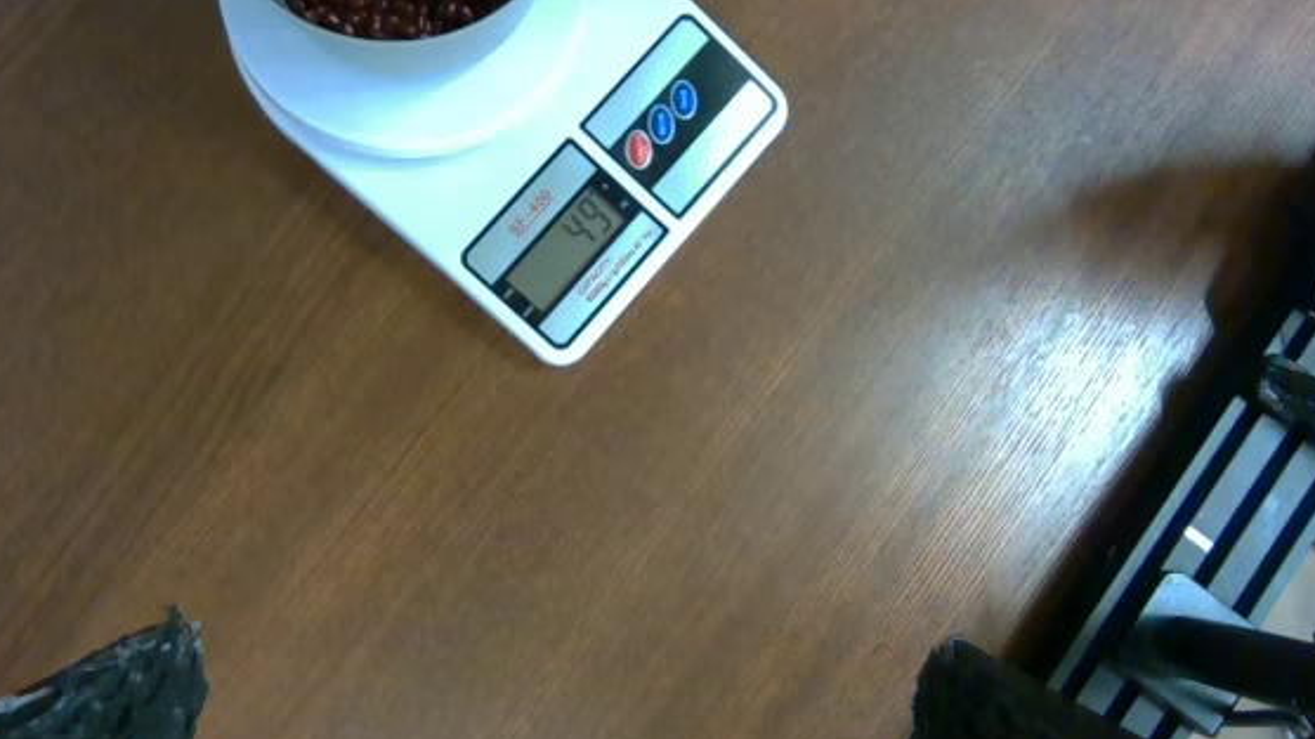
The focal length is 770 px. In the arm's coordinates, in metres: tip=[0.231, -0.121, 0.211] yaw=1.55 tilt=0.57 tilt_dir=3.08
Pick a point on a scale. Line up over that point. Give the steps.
Scale: pixel (541, 152)
Going straight down, the gripper lands at: (556, 547)
Offset right in the picture: about -0.007 m
Offset up in the picture: about 0.158 m
Picture right, in the arm's axes = (cos(yaw), sin(yaw)) = (cos(1.55), sin(1.55)) = (0.021, 1.000)
Picture up, in the arm's axes = (-sin(yaw), cos(yaw)) = (-1.000, 0.021)
Move = offset right * picture right + offset up * picture up = -0.007 * (0.021, 1.000) + 0.158 * (-1.000, 0.021) = (-0.158, -0.004) m
Target = tip + move = (0.231, -0.121) + (-0.158, -0.004) = (0.073, -0.125) m
Distance to move = sqrt((-0.158)^2 + (-0.004)^2) = 0.158 m
Lined up before the move (within 0.02 m)? 0.158 >= 0.02, so no
